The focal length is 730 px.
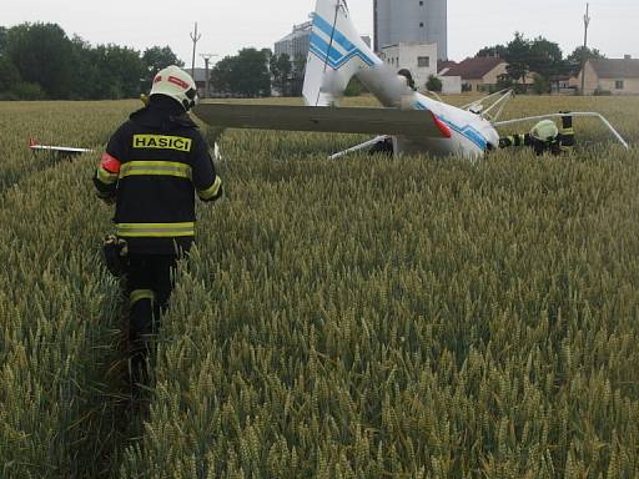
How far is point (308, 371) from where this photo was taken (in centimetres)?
254

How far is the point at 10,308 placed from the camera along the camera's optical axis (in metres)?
3.29

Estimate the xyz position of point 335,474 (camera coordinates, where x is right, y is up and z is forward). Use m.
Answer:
(0.04, -0.58, 1.85)

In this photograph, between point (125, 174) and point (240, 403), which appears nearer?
point (240, 403)

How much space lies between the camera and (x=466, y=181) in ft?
21.8

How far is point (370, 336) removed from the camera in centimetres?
283

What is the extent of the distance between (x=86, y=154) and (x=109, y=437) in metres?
7.98

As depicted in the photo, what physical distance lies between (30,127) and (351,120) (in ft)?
41.5

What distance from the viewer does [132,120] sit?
168 inches

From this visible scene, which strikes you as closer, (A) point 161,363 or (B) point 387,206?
(A) point 161,363

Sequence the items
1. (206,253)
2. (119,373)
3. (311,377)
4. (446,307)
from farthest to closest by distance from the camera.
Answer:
(206,253), (119,373), (446,307), (311,377)

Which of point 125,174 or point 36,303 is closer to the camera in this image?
point 36,303

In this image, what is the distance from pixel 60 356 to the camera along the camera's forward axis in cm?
291

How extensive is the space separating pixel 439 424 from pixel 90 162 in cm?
780

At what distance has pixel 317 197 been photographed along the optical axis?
619 centimetres

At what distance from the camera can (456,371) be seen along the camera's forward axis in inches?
96.0

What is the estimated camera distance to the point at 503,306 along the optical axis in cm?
320

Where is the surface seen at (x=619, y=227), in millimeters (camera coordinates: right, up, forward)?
(1930, 74, 4577)

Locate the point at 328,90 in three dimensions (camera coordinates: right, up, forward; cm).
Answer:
(11, 179, 875)

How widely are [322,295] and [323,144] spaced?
8.80m

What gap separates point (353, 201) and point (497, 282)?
104 inches

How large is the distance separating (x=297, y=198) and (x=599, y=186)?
2.68m

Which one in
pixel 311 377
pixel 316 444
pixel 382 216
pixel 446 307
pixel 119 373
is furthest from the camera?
pixel 382 216
